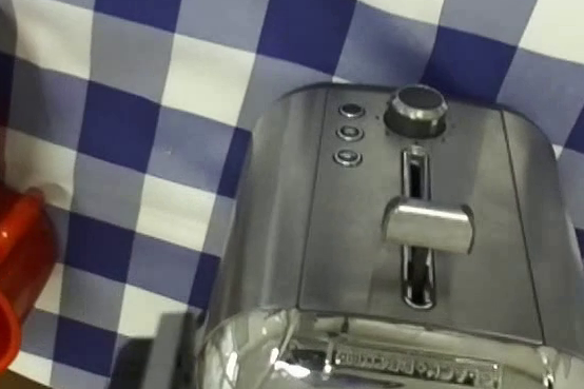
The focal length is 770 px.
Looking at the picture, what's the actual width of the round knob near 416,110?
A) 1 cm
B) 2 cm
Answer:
B
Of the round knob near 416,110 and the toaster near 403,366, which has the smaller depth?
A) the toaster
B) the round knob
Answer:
A
